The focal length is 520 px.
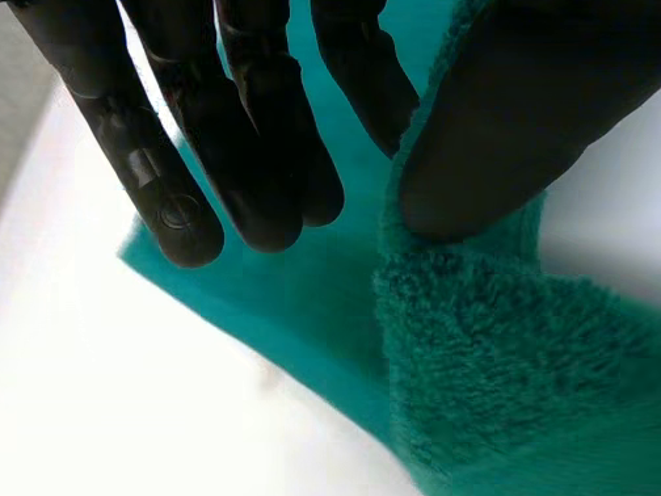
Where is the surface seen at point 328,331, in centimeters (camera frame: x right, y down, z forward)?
(-0.1, 3.9, 23.7)

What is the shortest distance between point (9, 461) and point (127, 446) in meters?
0.180

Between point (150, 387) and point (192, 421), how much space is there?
1.90 inches

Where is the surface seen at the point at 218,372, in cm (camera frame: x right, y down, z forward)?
(-6.0, 6.6, 27.3)

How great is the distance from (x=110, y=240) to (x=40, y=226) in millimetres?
178

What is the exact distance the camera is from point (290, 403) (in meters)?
0.237

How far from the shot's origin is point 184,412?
280 millimetres

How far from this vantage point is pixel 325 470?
0.711 ft

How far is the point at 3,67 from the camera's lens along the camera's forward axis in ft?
2.033

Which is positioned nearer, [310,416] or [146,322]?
[310,416]

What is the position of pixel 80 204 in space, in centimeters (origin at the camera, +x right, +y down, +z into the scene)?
(-22.9, -4.0, 46.9)

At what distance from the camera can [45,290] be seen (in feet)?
1.520

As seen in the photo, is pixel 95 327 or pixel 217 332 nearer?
pixel 217 332

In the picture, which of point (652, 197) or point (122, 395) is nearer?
point (652, 197)

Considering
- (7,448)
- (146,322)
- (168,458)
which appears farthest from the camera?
(7,448)

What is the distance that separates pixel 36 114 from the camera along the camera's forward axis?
2.149 feet

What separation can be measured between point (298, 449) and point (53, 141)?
1.706 feet

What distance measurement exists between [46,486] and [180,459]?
0.158 m

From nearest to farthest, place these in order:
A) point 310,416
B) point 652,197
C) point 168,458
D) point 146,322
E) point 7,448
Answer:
point 652,197
point 310,416
point 168,458
point 146,322
point 7,448

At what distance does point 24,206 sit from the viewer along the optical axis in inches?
23.05

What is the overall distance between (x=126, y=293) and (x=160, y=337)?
0.064m

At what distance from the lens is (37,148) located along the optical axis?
2.062 feet

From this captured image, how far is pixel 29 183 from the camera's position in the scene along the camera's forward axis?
1.981ft
